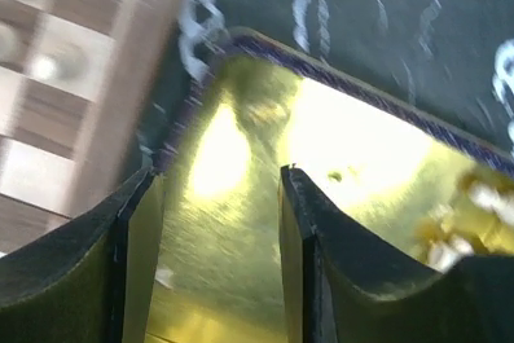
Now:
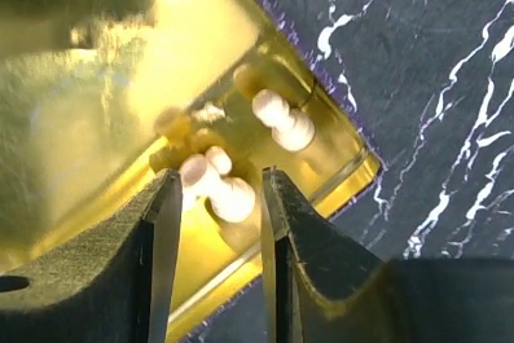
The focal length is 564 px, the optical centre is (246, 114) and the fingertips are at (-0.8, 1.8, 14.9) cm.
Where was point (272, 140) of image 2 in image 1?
[498, 220]
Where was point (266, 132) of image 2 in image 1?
[490, 216]
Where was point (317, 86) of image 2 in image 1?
[513, 172]
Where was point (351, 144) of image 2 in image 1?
out of view
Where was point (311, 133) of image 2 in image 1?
out of view
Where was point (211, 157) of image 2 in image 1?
[452, 243]
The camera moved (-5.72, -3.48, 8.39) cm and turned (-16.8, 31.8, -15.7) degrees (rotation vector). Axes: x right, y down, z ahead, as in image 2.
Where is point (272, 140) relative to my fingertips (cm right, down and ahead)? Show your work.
Same point in image 1: (498, 220)
Lens distortion: small
Without the rotation = (498, 220) rotated by (16.8, -31.8, 15.7) degrees = (157, 66)
Disparity in x = 157 - 272 = -115 px
Pixels from centre = 157 - 246 = -89 px
Depth = (focal length * move right - pixels from centre * move ahead) / disparity = (564 * (-5.72) - (-89) * 8.39) / (-115) = (-3226.08 - (-746.71)) / (-115) = -2479.37 / (-115) = 21.6 cm
Right of the camera = (x - centre x) * depth / focal length = (272 - 246) * 21.6 / 564 = 1.0 cm
Down from the camera = (y - centre y) * depth / focal length = (140 - 114) * 21.6 / 564 = 1.0 cm
From the fingertips = (right, down, depth) - fingertips = (1.0, 1.0, 21.6) - (-0.8, 1.8, 14.9) = (1.8, -0.8, 6.7) cm
Would the fingertips close on that exact spot? no
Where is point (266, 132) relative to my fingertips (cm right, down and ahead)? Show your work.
Same point in image 1: (490, 216)
Lens distortion: small
Without the rotation = (490, 216) rotated by (16.8, -31.8, 15.7) degrees = (152, 61)
Disparity in x = 152 - 266 = -114 px
Pixels from centre = 152 - 246 = -94 px
Depth = (focal length * move right - pixels from centre * move ahead) / disparity = (564 * (-5.72) - (-94) * 8.39) / (-114) = (-3226.08 - (-788.66)) / (-114) = -2437.42 / (-114) = 21.4 cm
Right of the camera = (x - centre x) * depth / focal length = (266 - 246) * 21.4 / 564 = 0.8 cm
Down from the camera = (y - centre y) * depth / focal length = (132 - 114) * 21.4 / 564 = 0.7 cm
From the fingertips = (right, down, depth) - fingertips = (0.8, 0.7, 21.4) - (-0.8, 1.8, 14.9) = (1.6, -1.1, 6.5) cm
Would the fingertips close on that exact spot? no
